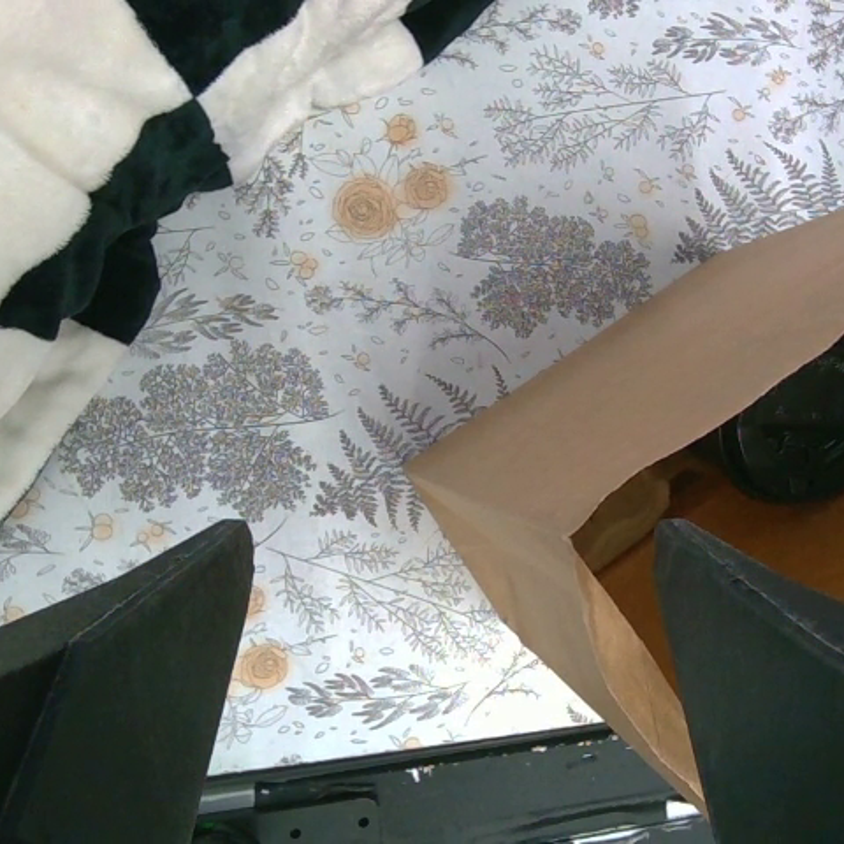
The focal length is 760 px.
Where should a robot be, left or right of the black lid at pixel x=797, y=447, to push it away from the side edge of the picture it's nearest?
right
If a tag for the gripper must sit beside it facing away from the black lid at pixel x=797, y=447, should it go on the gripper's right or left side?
left
